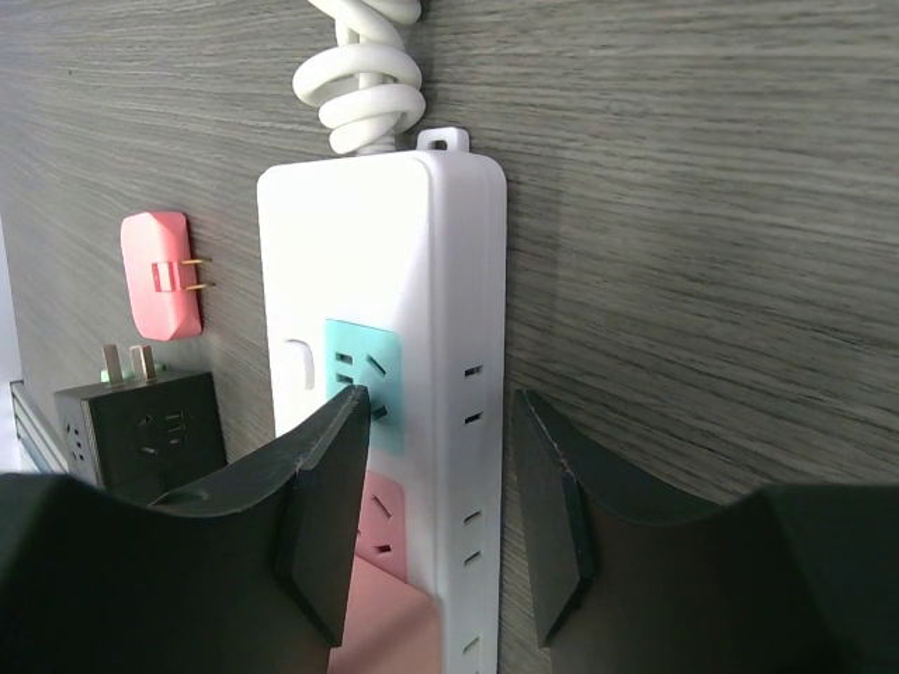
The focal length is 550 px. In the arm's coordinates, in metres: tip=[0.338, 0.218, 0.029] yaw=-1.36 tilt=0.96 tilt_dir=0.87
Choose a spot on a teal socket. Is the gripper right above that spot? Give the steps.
Teal socket: pixel (363, 372)
Spot straight below the gripper: (441, 402)
Gap right in the picture ~ -0.018 m
Gap up in the picture ~ 0.008 m
Picture right, in the arm's axes = (cos(yaw), sin(yaw)) = (cos(-1.36), sin(-1.36)) = (0.209, -0.978)
Picture up, in the arm's axes = (-sin(yaw), cos(yaw)) = (0.978, 0.209)
Move = gap right * picture right + gap up * picture up = -0.018 * (0.209, -0.978) + 0.008 * (0.978, 0.209) = (0.004, 0.019) m
Goal = tip + move = (0.338, 0.218) + (0.004, 0.019) = (0.342, 0.237) m
Length of the move = sqrt(0.004**2 + 0.019**2) = 0.019 m
Lined up (within 0.02 m)? 0.019 < 0.02, so yes
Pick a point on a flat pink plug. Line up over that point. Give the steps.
Flat pink plug: pixel (155, 274)
Spot straight below the gripper: (441, 402)
Gap right in the picture ~ -0.195 m
Gap up in the picture ~ 0.027 m
Picture right, in the arm's axes = (cos(yaw), sin(yaw)) = (cos(-1.36), sin(-1.36)) = (0.209, -0.978)
Picture up, in the arm's axes = (-sin(yaw), cos(yaw)) = (0.978, 0.209)
Move = gap right * picture right + gap up * picture up = -0.195 * (0.209, -0.978) + 0.027 * (0.978, 0.209) = (-0.014, 0.196) m
Goal = tip + move = (0.338, 0.218) + (-0.014, 0.196) = (0.324, 0.414) m
Length of the move = sqrt((-0.014)**2 + 0.196**2) = 0.196 m
Lined up to begin with (within 0.02 m)? 0.196 >= 0.02, so no
